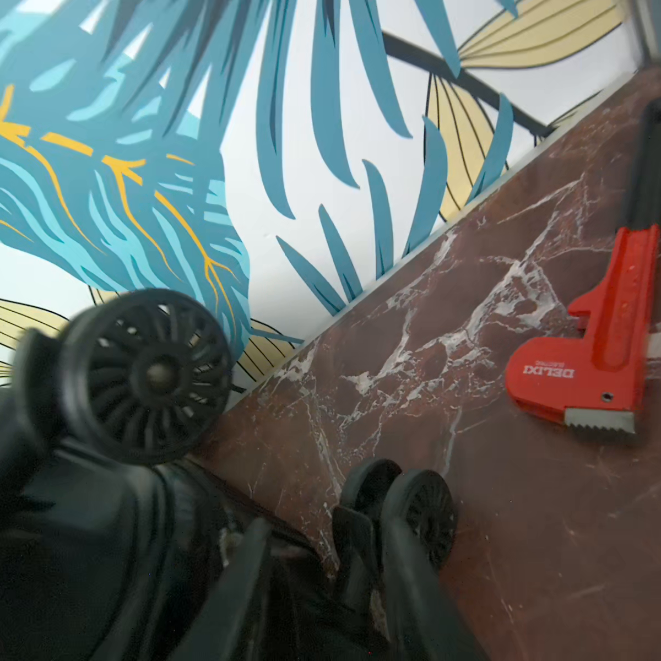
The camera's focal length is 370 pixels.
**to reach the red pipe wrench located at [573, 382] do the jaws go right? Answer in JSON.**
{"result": true}

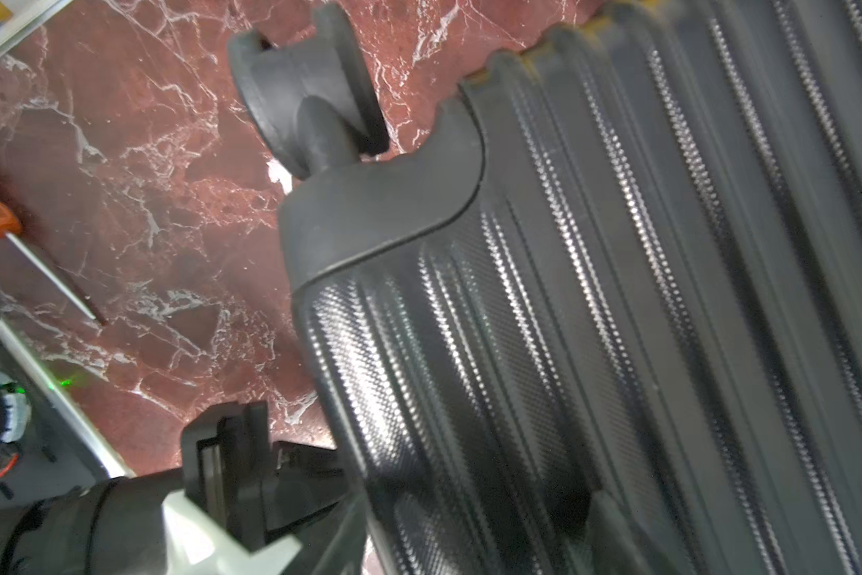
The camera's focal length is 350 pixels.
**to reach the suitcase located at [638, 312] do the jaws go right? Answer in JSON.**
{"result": true}

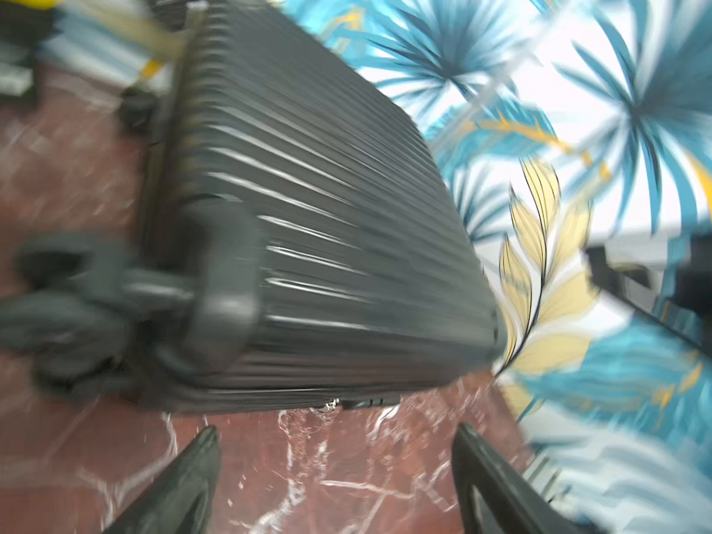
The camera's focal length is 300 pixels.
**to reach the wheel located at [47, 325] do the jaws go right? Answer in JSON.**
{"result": false}

